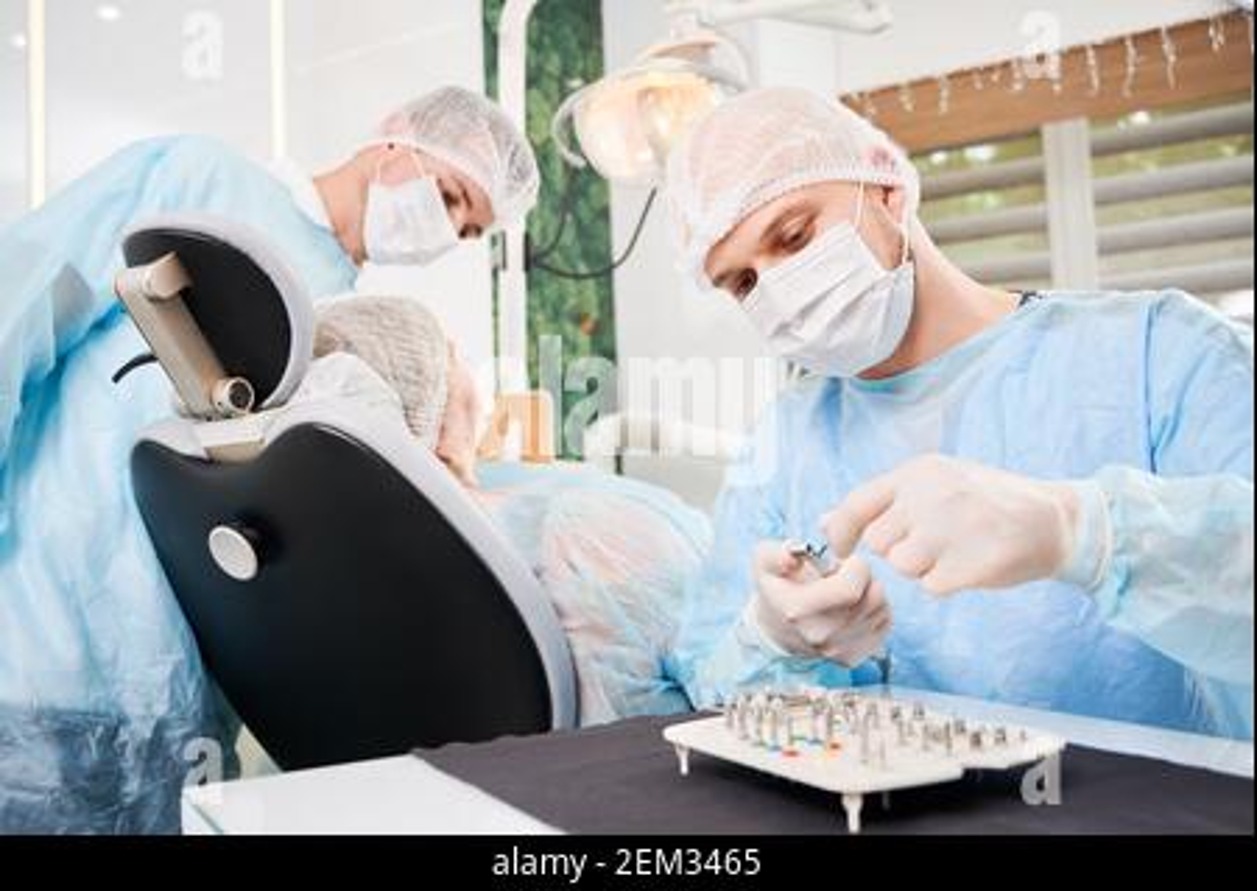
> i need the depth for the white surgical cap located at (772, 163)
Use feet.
4.8
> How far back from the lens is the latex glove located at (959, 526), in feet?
3.8
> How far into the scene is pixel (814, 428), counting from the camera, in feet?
5.0
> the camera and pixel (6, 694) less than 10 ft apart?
Yep
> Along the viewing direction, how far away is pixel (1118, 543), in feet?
3.7
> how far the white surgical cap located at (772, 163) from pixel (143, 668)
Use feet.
2.3
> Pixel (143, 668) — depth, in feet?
5.2
